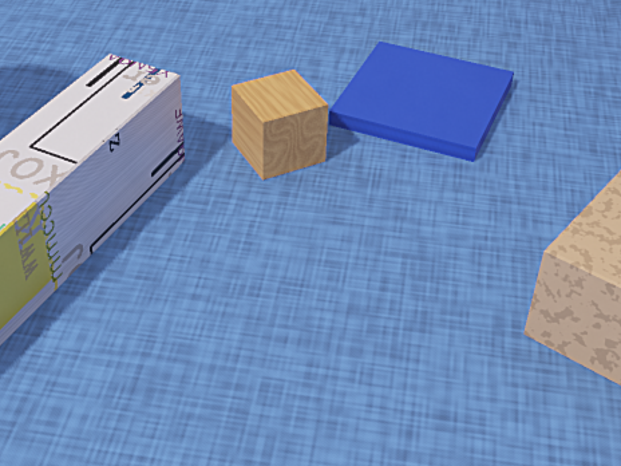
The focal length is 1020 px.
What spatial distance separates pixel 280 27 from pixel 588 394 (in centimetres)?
27.3

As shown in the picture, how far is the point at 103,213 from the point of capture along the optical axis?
0.398m

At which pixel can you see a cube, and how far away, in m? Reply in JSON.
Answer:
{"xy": [279, 123], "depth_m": 0.425}

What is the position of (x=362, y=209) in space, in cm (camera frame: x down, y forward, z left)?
(-1.0, 42.7, -2.2)

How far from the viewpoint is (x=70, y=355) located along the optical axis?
1.180 feet

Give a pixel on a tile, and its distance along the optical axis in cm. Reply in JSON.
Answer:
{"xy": [423, 101], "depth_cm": 47.7}

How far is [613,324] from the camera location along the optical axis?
1.133 feet

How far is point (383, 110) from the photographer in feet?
1.543

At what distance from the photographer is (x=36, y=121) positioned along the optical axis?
0.390 meters

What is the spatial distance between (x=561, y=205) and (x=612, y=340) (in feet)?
0.320

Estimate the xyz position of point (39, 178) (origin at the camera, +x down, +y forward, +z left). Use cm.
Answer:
(-1.9, 36.3, 9.7)

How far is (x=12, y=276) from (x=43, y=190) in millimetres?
32

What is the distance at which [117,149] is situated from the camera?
1.287 feet

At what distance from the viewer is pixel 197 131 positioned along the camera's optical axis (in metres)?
0.466

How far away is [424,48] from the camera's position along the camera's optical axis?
1.735 feet
